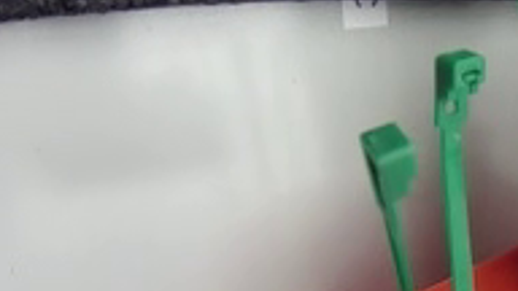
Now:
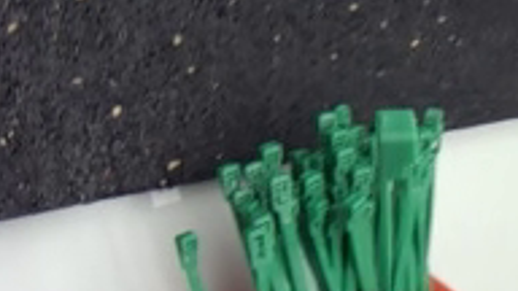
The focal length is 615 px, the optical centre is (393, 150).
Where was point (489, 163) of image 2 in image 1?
out of view
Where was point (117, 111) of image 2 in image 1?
out of view
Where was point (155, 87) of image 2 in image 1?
out of view
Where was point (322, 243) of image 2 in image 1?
out of view
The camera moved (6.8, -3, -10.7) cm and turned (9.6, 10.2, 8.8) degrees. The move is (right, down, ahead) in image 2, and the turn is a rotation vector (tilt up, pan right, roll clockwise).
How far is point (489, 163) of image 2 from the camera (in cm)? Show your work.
In image 1: out of view, so can't triangulate
Depth ≈ 43.8 cm
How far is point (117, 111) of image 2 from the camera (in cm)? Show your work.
In image 1: out of view, so can't triangulate
Depth ≈ 26.4 cm
